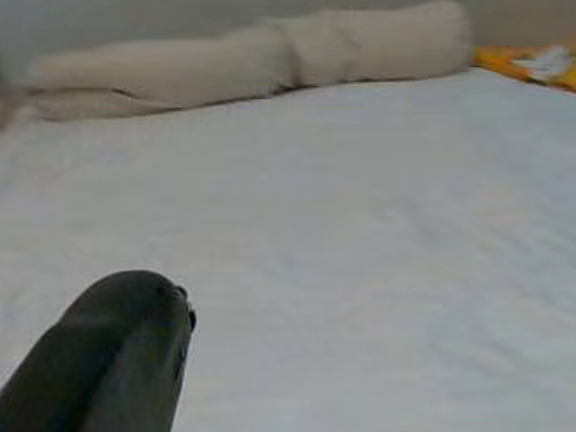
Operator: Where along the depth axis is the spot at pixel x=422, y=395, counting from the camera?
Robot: 0.405 metres, roughly.
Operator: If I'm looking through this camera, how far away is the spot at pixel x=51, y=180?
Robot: About 0.951 metres.
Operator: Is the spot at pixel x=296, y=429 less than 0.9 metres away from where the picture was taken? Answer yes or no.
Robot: yes
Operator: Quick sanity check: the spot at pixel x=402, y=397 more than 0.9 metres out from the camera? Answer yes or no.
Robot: no
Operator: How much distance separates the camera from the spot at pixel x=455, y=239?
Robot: It's about 0.609 metres away.
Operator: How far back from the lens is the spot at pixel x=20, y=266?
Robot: I'd say 0.682 metres.
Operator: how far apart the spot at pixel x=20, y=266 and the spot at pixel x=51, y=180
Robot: 0.291 metres or so.
